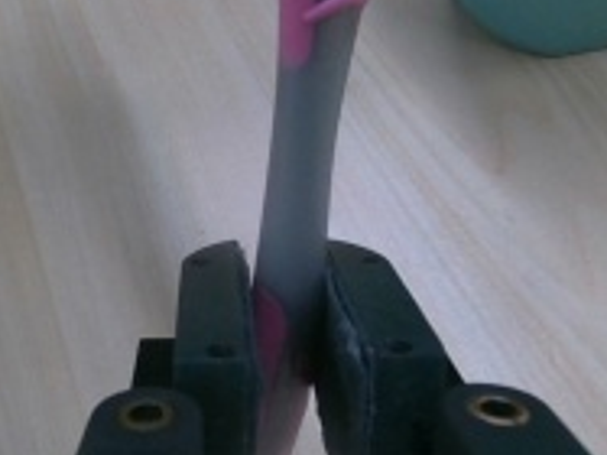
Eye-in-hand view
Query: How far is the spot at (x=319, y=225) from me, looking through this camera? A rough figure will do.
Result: Approx. 0.09 meters
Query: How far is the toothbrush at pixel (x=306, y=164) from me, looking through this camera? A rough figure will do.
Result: Approx. 0.09 meters
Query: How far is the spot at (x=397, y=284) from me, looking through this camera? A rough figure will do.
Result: Approx. 0.09 meters
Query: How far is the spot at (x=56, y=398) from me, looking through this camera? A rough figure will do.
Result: Approx. 0.18 meters
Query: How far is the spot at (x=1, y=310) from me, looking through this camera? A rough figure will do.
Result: Approx. 0.19 meters
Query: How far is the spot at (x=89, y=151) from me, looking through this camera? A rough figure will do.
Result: Approx. 0.22 meters
